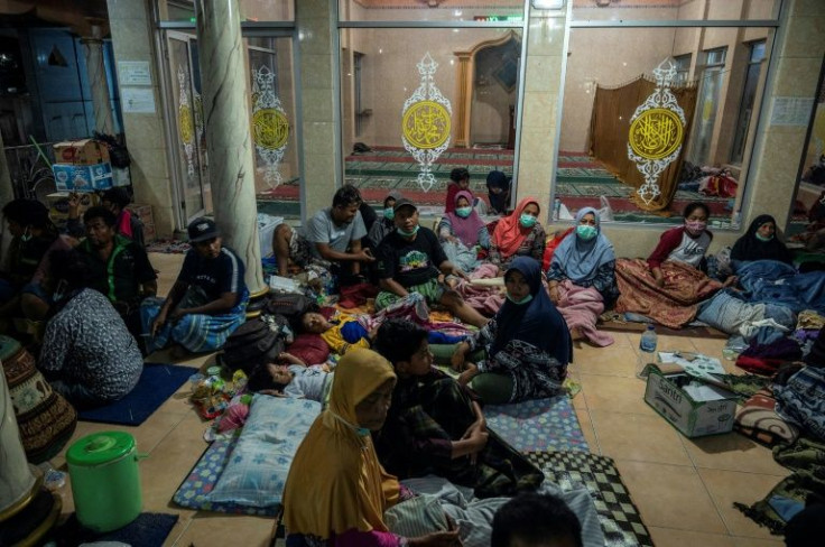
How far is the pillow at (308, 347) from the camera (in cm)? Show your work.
Opposite edges: (285, 349), (330, 349)
Physical size ≈ 33.1 cm
Size in the image = 330 - 285 = 45 px
Focal length ≈ 560 px
Distance = focal length * physical size / size in the image = 560 * 33.1 / 45 = 411.9 cm
